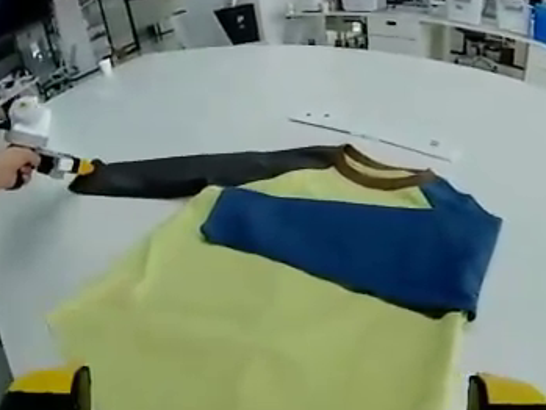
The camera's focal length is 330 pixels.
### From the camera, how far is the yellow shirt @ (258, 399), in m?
Approx. 0.210 m

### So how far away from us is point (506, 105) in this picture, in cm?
Approx. 56.7 cm

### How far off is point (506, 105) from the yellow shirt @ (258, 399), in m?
Approx. 0.727 m

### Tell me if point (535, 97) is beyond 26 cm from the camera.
Yes

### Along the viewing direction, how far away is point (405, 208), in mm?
Approx. 347 mm

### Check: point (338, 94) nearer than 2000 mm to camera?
Yes

